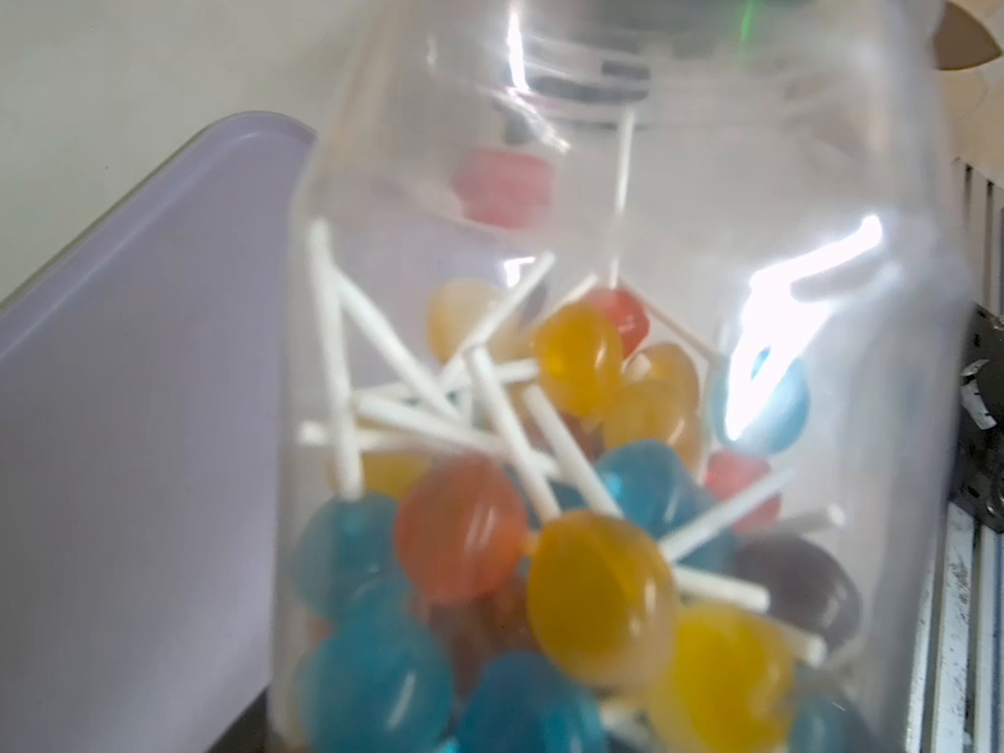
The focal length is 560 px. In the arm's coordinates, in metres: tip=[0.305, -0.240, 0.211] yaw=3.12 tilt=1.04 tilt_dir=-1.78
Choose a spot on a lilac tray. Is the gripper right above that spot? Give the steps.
Lilac tray: pixel (16, 572)
Spot straight below the gripper: (427, 697)
Offset right in the image ~ -0.171 m
Offset up in the image ~ 0.040 m
Image right, in the arm's axes = (cos(yaw), sin(yaw)) = (cos(3.12), sin(3.12)) = (-1.000, 0.022)
Image up, in the arm's axes = (-sin(yaw), cos(yaw)) = (-0.022, -1.000)
Move = offset right * image right + offset up * image up = -0.171 * (-1.000, 0.022) + 0.040 * (-0.022, -1.000) = (0.170, -0.044) m
Goal = tip + move = (0.305, -0.240) + (0.170, -0.044) = (0.475, -0.284) m
Distance to move = sqrt(0.170**2 + (-0.044)**2) = 0.176 m
Lined up (within 0.02 m)? 0.176 >= 0.02, so no
